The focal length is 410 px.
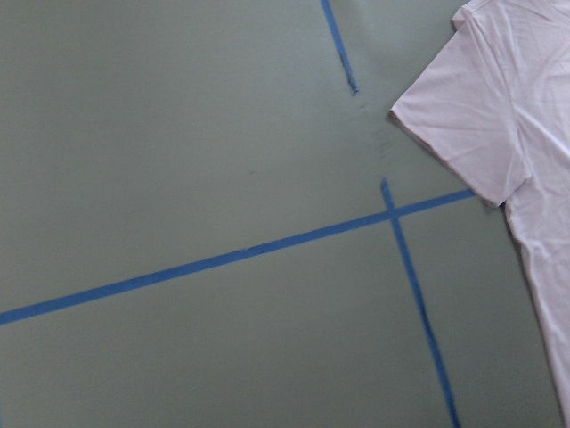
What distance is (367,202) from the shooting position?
45.8 cm

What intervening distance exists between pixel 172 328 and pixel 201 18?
0.336 meters

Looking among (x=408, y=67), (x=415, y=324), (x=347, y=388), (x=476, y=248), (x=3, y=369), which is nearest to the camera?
(x=3, y=369)

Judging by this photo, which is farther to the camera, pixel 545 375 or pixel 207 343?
pixel 545 375

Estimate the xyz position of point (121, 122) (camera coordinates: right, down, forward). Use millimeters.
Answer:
(-165, -94, 417)

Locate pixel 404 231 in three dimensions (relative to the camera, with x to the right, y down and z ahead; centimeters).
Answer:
(13.3, 1.7, 46.1)

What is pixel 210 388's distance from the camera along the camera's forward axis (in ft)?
1.249

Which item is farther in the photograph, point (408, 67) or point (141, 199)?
point (408, 67)

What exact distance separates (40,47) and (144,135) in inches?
5.37

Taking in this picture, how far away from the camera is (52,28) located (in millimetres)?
422

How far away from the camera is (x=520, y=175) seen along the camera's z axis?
1.683ft

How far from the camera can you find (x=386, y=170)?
0.473 meters

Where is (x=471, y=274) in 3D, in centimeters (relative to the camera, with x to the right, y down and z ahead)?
(21.0, 6.5, 46.8)

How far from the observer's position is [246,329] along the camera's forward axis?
0.399m

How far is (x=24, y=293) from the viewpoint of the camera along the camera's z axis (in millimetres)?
364

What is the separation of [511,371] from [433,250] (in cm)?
15.6

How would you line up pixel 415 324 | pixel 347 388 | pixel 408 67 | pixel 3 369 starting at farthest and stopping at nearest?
pixel 408 67
pixel 415 324
pixel 347 388
pixel 3 369

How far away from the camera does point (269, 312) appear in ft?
1.339

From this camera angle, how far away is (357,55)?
1.641ft

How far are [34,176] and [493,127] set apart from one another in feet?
1.708

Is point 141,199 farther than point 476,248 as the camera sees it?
No

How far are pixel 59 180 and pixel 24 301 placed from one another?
114 mm

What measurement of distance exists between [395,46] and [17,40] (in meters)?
0.420
